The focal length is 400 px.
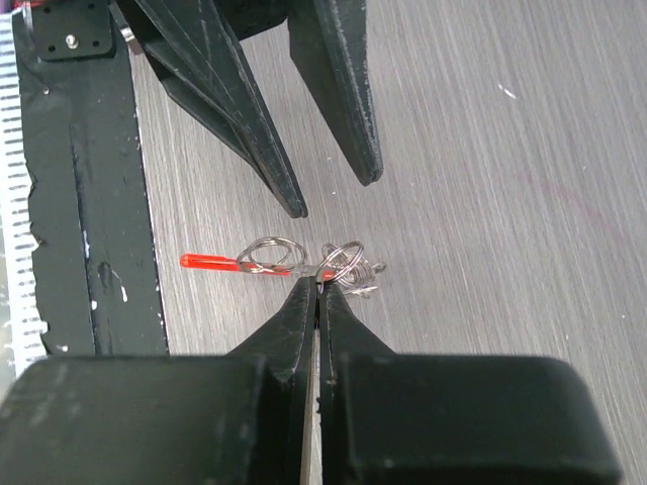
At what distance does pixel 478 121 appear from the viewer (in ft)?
1.32

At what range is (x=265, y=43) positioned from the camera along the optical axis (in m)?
0.40

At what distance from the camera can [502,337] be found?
0.38m

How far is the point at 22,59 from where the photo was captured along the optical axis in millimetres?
371

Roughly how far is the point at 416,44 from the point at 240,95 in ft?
1.15

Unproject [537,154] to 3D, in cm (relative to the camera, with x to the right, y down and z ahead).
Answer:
(21.7, -9.0, 40.2)

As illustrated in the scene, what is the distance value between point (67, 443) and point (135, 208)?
0.37m

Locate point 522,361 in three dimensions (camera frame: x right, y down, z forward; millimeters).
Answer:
(17, 10, 34)

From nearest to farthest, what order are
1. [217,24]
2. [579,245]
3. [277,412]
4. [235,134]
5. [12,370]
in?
1. [277,412]
2. [217,24]
3. [235,134]
4. [12,370]
5. [579,245]

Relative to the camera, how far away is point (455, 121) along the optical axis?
0.40 m

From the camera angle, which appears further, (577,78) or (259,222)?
(577,78)

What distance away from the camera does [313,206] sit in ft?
1.24

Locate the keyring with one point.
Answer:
(268, 254)

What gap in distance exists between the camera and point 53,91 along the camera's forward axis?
369 mm

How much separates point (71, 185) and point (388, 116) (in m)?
0.31

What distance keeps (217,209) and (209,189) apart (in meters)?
0.02

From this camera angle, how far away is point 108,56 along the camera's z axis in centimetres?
37.7

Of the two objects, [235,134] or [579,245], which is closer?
[235,134]
